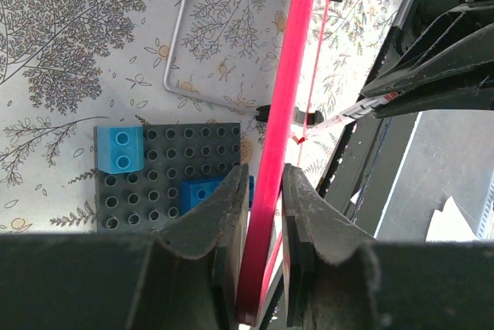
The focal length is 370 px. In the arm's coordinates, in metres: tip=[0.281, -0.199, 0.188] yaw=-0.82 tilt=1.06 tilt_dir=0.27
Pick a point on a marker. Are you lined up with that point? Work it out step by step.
Marker: pixel (353, 112)
Spot straight below the gripper: (142, 156)
Gap right in the picture ≈ 0.107 m
Gap up in the picture ≈ 0.030 m
Picture right, in the arm's axes = (cos(yaw), sin(yaw)) = (cos(-0.82), sin(-0.82)) = (0.682, -0.731)
Picture up, in the arm's axes = (-sin(yaw), cos(yaw)) = (0.731, 0.682)
Move = gap right × picture right + gap up × picture up = 0.107 × (0.682, -0.731) + 0.030 × (0.731, 0.682) = (0.095, -0.058) m
New position = tip + move = (0.281, -0.199) + (0.095, -0.058) = (0.376, -0.257) m
Distance to move = √(0.095² + (-0.058)²) = 0.111 m
Lined up (within 0.02 m)? 0.111 ≥ 0.02, so no
